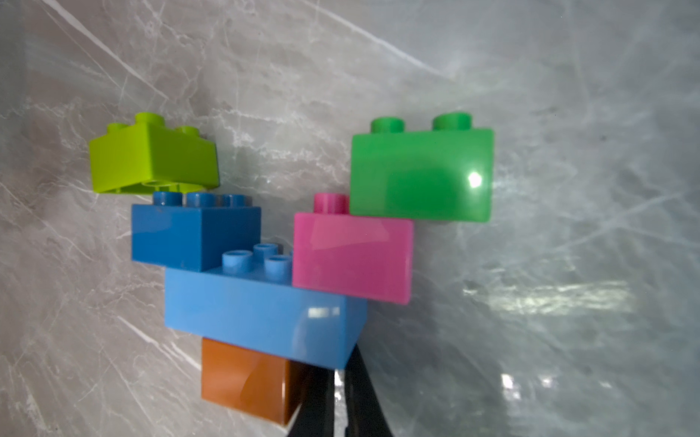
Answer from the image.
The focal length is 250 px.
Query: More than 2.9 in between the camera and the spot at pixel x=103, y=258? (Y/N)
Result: Y
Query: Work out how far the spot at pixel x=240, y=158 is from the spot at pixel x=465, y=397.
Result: 4.8 in
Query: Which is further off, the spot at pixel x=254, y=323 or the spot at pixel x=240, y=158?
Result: The spot at pixel x=240, y=158
